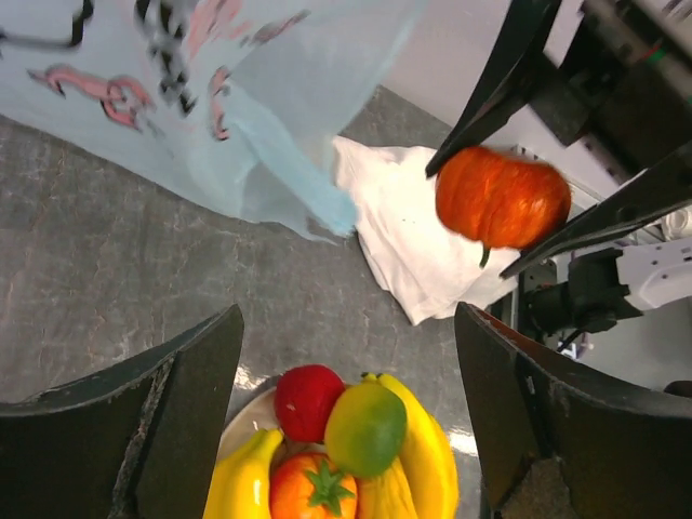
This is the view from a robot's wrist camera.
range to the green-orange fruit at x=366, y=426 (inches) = 13
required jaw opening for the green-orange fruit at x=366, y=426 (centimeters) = 6
